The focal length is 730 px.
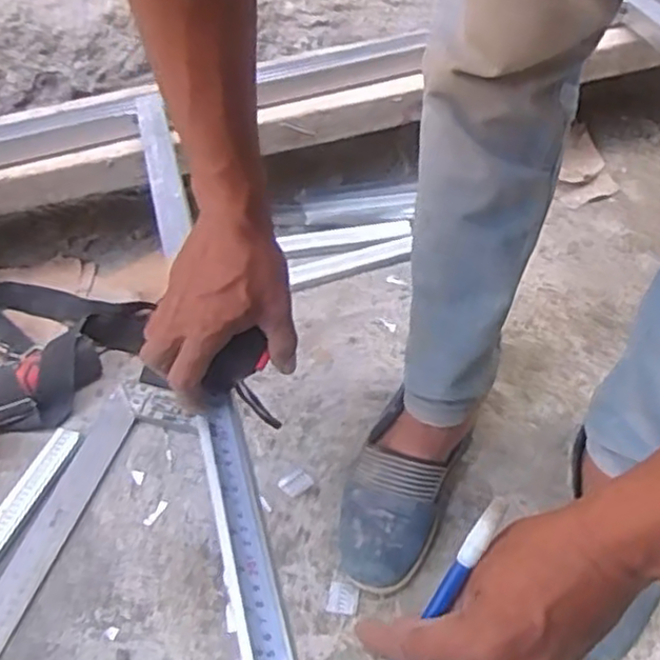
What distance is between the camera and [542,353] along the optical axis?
863 millimetres

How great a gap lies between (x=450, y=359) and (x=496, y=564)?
32.3 cm

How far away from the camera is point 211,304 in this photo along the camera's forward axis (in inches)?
19.39

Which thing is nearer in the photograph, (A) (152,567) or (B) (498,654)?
(B) (498,654)

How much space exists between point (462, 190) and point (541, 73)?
10.7cm

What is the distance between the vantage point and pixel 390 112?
2.896ft

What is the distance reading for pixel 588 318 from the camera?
896mm

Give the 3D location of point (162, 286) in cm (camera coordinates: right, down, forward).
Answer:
(-20.8, -5.4, 92.7)

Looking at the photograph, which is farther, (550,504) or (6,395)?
(6,395)

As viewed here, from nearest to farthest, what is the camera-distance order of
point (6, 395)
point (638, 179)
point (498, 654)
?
1. point (498, 654)
2. point (6, 395)
3. point (638, 179)

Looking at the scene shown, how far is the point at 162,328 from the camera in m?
0.511

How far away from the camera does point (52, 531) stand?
0.757 metres

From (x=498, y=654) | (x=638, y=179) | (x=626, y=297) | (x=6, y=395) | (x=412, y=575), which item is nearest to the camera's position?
(x=498, y=654)

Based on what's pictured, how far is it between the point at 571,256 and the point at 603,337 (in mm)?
134

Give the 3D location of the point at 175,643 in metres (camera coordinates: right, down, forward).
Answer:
(-0.143, 0.291, 0.692)

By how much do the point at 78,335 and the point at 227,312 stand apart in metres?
0.410

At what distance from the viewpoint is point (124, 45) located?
3.024 ft

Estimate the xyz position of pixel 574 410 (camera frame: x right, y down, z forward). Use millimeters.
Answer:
(276, 90, 809)

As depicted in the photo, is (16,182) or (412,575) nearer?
(412,575)

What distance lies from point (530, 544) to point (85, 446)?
589mm

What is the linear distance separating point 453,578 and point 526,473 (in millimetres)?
431

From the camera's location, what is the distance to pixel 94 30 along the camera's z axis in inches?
35.53

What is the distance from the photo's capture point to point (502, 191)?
1.919ft
